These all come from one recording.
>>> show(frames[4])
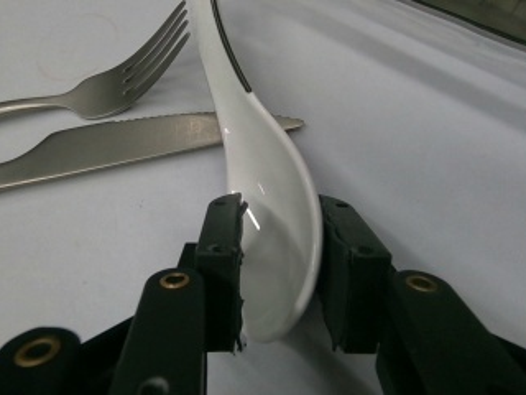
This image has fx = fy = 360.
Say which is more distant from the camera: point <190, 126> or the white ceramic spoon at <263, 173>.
Point <190, 126>
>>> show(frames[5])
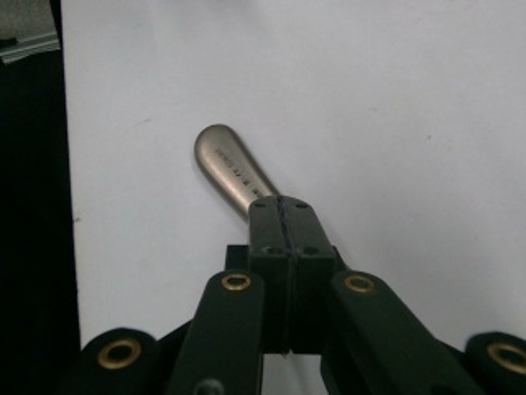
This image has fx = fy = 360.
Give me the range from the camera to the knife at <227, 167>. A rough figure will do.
Approx. 0.11 m
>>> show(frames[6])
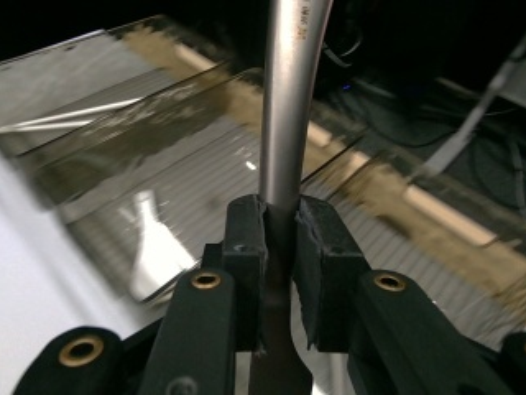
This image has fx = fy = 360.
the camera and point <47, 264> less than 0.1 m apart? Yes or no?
No
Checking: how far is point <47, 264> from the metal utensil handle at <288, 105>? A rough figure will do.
Approx. 0.30 m
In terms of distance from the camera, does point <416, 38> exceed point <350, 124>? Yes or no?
Yes
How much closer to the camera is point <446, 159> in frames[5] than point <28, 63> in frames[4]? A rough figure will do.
0.03 m
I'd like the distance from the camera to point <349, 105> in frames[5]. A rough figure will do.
Approx. 0.13 m
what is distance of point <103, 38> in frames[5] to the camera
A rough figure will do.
Approx. 0.15 m
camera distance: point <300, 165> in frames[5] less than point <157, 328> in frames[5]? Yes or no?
No
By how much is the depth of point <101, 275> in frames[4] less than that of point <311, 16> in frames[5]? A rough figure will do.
0.04 m
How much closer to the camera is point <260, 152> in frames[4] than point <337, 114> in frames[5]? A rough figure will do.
0.03 m
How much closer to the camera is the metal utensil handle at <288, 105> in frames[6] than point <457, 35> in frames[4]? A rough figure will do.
0.05 m
